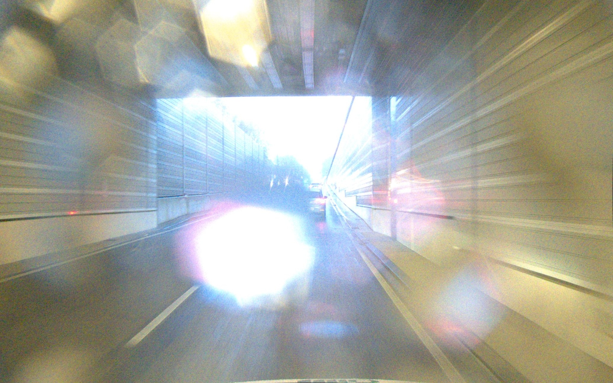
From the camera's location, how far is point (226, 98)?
63.2 feet

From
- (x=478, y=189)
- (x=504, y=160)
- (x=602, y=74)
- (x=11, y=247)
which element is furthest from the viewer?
(x=11, y=247)

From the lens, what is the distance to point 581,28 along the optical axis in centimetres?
495

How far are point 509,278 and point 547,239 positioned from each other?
1.26 meters

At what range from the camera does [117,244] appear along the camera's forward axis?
13830 millimetres

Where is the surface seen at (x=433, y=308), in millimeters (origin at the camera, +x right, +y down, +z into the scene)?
(1627, 1535, 6906)

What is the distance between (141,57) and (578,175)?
39.9ft

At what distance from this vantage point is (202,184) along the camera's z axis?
2785 cm

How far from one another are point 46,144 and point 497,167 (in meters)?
9.38

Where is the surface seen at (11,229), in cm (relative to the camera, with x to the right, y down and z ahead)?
(-586, 78, 1009)

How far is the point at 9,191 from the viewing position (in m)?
9.99

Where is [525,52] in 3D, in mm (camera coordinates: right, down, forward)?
(2602, -1570, 6255)

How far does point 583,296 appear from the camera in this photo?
4.95 m

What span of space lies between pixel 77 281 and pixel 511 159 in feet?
22.3

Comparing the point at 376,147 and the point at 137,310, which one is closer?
the point at 137,310

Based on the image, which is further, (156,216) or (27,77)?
(156,216)

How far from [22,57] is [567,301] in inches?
418

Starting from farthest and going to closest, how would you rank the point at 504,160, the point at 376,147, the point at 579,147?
1. the point at 376,147
2. the point at 504,160
3. the point at 579,147

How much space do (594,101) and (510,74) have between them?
2.00 m

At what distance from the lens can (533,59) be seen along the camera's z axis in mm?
6067

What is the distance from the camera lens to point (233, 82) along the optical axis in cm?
1806

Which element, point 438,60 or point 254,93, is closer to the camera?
point 438,60

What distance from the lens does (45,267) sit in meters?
9.63
